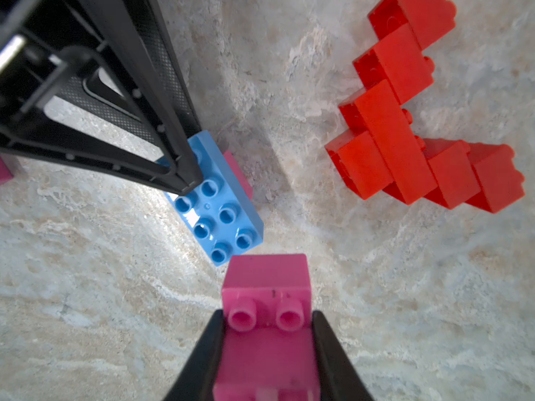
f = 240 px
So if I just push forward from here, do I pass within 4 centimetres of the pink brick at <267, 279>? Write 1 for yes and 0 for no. 1
